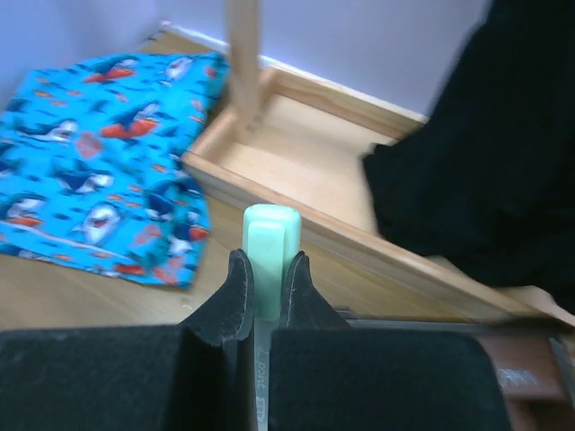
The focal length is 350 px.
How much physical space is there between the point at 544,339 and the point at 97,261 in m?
0.438

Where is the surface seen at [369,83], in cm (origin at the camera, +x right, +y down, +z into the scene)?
(13.1, -21.9, 57.7)

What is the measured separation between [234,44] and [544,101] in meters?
0.303

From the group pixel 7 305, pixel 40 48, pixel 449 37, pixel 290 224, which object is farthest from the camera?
pixel 40 48

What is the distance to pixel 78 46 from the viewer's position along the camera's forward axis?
1.890 ft

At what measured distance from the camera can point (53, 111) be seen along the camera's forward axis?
51.4cm

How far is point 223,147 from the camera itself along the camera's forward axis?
485mm

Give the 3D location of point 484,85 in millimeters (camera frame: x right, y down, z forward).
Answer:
(187, -126, 335)

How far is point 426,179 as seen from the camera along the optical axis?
14.53 inches

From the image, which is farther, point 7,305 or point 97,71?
point 97,71

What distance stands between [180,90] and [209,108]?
1.82 inches

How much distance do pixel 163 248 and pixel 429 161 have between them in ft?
1.021

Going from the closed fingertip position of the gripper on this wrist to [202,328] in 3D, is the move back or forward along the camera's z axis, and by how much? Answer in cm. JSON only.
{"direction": "back", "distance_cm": 7.3}

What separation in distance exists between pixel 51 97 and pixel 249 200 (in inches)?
14.08

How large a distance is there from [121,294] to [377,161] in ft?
1.152

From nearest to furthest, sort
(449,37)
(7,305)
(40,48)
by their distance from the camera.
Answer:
(7,305) → (449,37) → (40,48)

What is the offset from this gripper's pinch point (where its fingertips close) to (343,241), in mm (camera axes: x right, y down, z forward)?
(67, 8, 253)

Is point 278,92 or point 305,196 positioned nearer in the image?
point 305,196

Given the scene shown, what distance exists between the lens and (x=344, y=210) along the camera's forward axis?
465 millimetres

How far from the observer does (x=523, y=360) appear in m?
0.253

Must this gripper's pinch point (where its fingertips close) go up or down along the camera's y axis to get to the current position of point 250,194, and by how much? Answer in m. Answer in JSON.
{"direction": "up", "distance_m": 0.047}

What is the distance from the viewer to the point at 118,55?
56.4 centimetres

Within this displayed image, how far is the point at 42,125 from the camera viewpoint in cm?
50.1

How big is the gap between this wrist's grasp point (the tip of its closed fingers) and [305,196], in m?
0.330

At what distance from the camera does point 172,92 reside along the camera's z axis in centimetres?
49.2

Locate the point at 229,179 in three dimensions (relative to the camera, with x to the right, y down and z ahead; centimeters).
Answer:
(-7.2, -4.6, 42.0)
